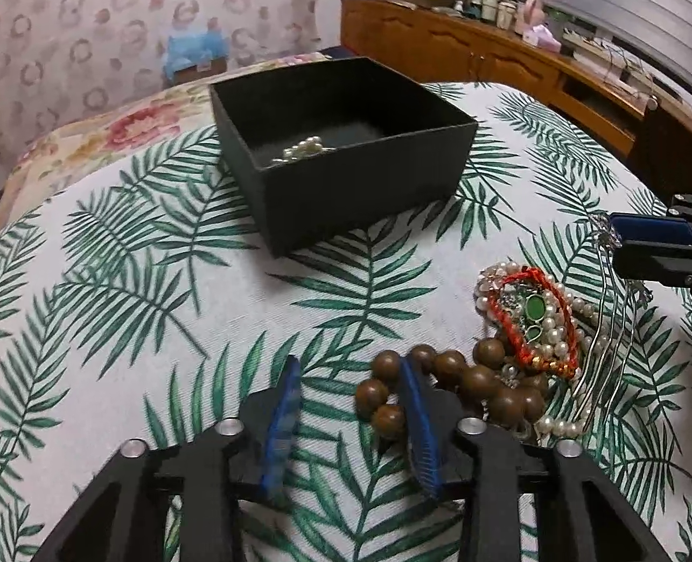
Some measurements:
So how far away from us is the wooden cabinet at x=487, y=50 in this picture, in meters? 1.076 meters
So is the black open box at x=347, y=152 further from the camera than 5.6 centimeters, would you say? Yes
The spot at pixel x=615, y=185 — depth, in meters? 0.250 meters
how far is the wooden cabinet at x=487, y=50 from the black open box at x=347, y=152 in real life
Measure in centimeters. 145.9 centimeters
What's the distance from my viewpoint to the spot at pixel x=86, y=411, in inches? 4.4 inches
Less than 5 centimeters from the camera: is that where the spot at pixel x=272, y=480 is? No
